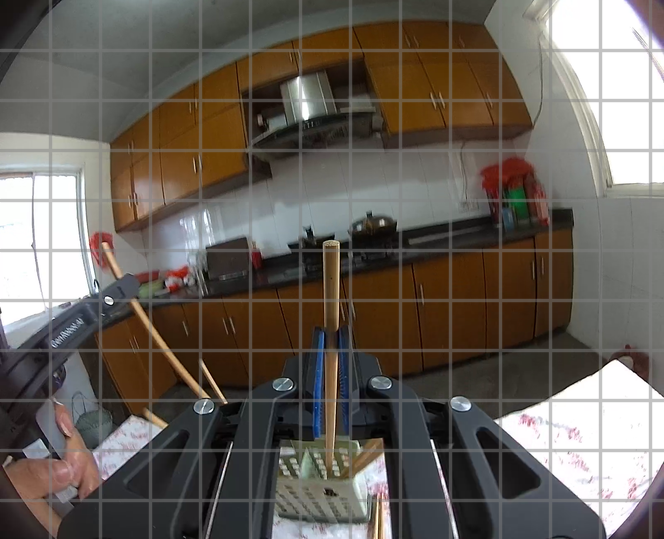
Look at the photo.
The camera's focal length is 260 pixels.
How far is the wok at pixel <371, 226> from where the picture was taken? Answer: The depth is 1.42 meters.
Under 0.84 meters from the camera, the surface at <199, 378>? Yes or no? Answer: no
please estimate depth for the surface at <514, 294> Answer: Somewhere near 1.19 meters.
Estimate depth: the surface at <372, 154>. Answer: The surface at <372, 154> sits about 1.70 meters away.
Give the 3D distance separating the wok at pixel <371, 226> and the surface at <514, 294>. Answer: Roughly 0.94 meters.
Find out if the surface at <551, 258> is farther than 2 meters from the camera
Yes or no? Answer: no
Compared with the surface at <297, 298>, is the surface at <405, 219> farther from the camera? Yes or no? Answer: yes
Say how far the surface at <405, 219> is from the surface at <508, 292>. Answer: They're about 0.88 meters apart.
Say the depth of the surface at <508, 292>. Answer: It's 1.19 meters away.
